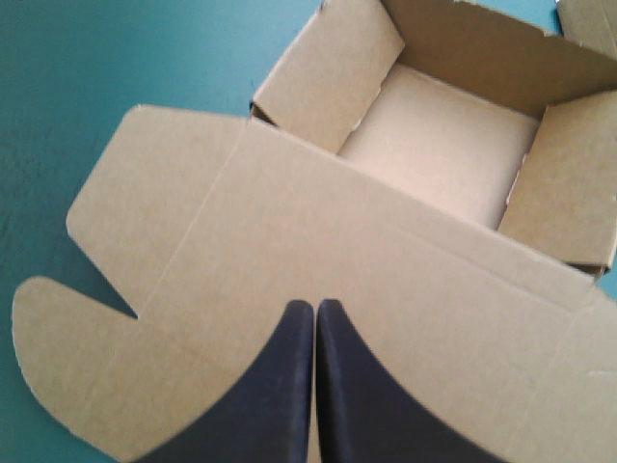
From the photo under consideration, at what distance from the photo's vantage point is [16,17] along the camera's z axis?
521mm

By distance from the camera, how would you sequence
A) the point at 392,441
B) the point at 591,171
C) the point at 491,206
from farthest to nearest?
the point at 491,206 → the point at 591,171 → the point at 392,441

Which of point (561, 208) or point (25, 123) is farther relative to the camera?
point (25, 123)

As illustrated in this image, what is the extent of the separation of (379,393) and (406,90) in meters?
0.462

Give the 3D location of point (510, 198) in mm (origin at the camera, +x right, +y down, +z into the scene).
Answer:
(191, -10, 451)

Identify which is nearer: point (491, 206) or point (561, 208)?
point (561, 208)

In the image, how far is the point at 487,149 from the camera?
47.8cm

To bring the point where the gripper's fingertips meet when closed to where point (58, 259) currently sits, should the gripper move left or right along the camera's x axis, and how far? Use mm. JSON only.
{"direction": "left", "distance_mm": 218}

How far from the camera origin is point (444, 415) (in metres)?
0.262

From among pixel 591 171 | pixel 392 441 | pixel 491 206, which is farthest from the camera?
pixel 491 206

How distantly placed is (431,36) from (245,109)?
7.69 inches

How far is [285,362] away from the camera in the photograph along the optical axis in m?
0.088

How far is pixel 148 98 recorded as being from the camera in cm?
48.7

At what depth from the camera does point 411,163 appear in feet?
1.536

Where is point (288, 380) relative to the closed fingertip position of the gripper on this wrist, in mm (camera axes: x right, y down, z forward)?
(-5, -3, -41)

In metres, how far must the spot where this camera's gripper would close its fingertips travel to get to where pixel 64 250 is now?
0.368

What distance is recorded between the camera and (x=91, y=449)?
358 millimetres

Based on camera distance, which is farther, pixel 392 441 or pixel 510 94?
pixel 510 94

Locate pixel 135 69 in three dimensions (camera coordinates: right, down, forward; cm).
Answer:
(-17.9, -14.5, 50.0)

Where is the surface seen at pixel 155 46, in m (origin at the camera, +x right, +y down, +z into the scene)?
(-0.162, -0.174, 0.513)

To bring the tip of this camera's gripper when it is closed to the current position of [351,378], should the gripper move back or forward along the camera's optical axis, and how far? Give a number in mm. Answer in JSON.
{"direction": "back", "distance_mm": 40}

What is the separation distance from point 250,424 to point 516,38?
436 millimetres

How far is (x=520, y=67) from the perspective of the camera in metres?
0.443

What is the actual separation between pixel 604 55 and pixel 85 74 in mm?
482

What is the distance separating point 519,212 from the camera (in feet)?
1.396

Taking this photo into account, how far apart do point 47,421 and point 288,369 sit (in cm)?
36.6

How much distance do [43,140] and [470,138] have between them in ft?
1.376
